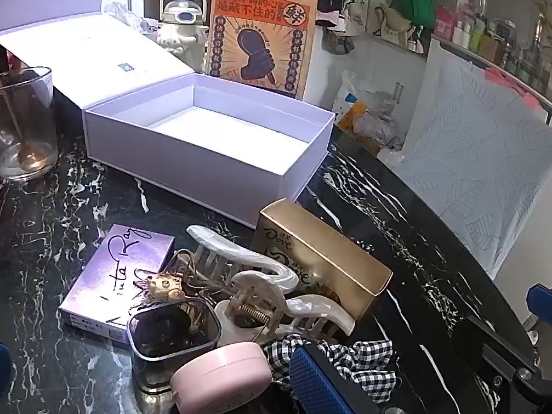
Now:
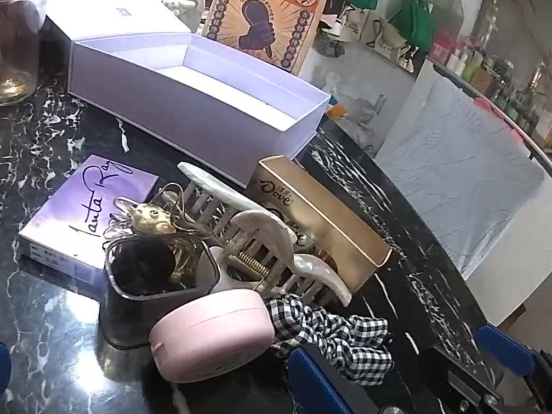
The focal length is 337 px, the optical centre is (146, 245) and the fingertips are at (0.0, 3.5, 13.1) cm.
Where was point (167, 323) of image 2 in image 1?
[180, 375]
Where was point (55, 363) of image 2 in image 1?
[99, 410]
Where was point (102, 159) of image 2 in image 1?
[124, 227]
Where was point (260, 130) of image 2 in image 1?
[262, 176]
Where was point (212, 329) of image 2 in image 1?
[217, 377]
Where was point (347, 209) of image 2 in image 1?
[348, 241]
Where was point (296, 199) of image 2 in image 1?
[296, 242]
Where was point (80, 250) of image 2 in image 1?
[111, 316]
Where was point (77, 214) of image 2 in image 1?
[106, 284]
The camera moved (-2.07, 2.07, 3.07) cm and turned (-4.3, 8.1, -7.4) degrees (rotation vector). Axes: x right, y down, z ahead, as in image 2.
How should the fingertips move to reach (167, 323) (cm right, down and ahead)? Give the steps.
Same point in image 1: (180, 375)
Lens distortion: small
With the camera's turn undone = (180, 375) rotated by (4.3, -8.1, 7.4) degrees = (117, 347)
Shift in x = 117 - 167 = -50 px
Pixels from centre = 117 - 146 = -29 px
Depth = (focal length * move right - pixels from centre * move ahead) / shift = (337 * (-2.07) - (-29) * 3.07) / (-50) = (-697.59 - (-89.03)) / (-50) = -608.56 / (-50) = 12.2 cm
Right of the camera = (x - centre x) * depth / focal length = (167 - 146) * 12.2 / 337 = 0.8 cm
Down from the camera = (y - centre y) * depth / focal length = (323 - 245) * 12.2 / 337 = 2.8 cm
From the fingertips = (right, down, depth) - fingertips = (0.8, 2.8, 12.2) - (0.0, 3.5, 13.1) = (0.8, -0.7, -0.9) cm
Would the fingertips close on that exact spot? yes
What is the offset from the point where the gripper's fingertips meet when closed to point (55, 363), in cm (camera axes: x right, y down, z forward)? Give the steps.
Same point in image 1: (99, 410)
Lens distortion: too large to triangulate
Estimated depth: about 13.9 cm
Right of the camera: about -4.0 cm
Down from the camera: about 5.2 cm
From the fingertips = (right, down, depth) - fingertips = (-4.0, 5.2, 13.9) - (0.0, 3.5, 13.1) = (-4.0, 1.7, 0.8) cm
Would the fingertips close on that exact spot? no
